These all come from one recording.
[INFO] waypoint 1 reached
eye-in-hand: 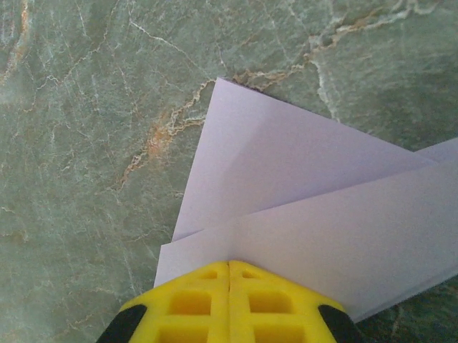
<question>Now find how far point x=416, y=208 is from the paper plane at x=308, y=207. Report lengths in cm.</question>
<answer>2.4 centimeters.</answer>
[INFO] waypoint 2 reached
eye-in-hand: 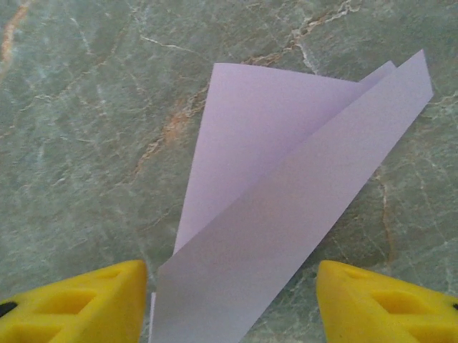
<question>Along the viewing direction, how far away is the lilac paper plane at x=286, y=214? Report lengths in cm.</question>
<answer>9.4 centimeters.</answer>
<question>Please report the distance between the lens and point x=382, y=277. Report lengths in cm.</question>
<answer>7.7 centimeters.</answer>
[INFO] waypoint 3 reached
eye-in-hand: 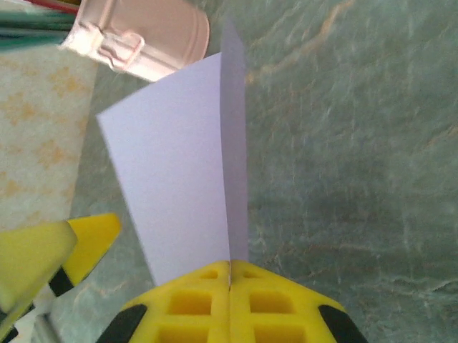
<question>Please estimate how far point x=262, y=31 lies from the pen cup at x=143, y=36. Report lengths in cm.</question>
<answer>10.2 centimeters.</answer>
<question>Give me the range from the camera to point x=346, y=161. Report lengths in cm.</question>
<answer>17.0 centimeters.</answer>
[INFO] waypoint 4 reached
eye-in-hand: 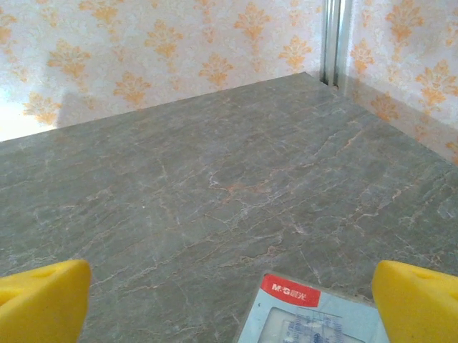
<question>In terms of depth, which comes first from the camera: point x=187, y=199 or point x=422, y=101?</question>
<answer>Point x=187, y=199.</answer>
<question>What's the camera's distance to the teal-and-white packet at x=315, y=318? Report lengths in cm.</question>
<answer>16.7 centimeters.</answer>
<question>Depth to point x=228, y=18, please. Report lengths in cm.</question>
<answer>43.5 centimeters.</answer>
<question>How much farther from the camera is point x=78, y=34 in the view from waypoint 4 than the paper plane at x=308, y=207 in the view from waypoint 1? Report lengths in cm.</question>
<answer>32.2 centimeters.</answer>
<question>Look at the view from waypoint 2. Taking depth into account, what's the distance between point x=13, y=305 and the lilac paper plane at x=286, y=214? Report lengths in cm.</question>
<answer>7.6 centimeters.</answer>
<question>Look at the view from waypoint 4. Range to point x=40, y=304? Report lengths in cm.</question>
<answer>7.0 centimeters.</answer>
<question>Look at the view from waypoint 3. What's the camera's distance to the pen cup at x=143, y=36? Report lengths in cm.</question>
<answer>23.9 centimeters.</answer>
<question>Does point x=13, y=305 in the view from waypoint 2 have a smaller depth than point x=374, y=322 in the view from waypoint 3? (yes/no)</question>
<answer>Yes.</answer>
